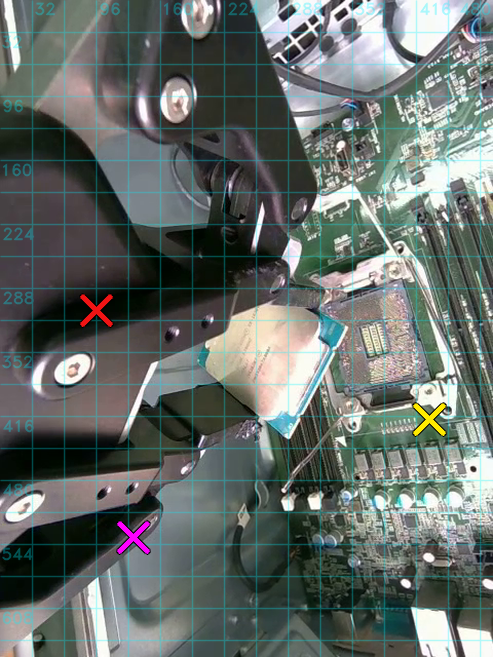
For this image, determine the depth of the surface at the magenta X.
approximately 10.2cm
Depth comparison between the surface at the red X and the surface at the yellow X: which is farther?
the surface at the yellow X
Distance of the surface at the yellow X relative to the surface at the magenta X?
approximately 17.9cm
